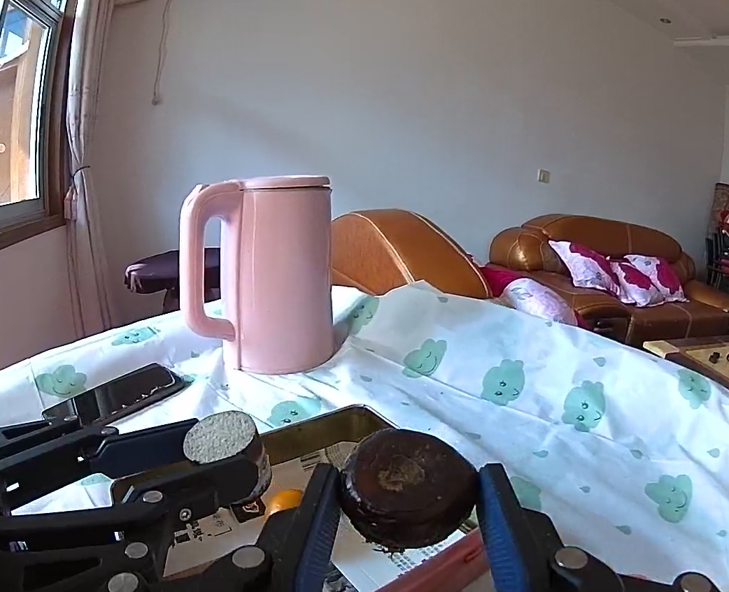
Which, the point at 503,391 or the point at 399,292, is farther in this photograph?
the point at 399,292

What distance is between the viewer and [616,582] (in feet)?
0.181

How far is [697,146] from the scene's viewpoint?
3.111 meters

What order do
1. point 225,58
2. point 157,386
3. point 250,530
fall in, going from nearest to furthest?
point 250,530 → point 157,386 → point 225,58

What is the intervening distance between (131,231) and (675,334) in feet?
10.797

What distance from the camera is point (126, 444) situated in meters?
0.154

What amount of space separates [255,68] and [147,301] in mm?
1411

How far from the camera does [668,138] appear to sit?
2.995 meters

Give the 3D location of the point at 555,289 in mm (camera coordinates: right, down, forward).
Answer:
(985, -55, 2078)

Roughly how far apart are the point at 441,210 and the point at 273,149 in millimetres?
1093

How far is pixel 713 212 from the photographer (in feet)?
10.796

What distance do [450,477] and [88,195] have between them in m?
2.229

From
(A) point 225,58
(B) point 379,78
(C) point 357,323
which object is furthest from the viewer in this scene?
(B) point 379,78

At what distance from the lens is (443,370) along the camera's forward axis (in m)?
0.463

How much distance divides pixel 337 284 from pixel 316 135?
1.061 m

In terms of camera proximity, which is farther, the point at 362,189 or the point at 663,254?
the point at 663,254

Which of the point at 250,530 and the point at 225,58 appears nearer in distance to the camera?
the point at 250,530

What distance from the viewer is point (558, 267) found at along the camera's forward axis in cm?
243.8

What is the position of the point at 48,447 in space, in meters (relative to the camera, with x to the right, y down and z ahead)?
(-0.133, 0.055, 0.134)

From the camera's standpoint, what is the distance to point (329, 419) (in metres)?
0.306

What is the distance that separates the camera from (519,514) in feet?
0.272

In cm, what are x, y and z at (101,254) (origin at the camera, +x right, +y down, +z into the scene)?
(-132.0, -25.6, 187.1)

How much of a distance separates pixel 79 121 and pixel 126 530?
223.1 cm
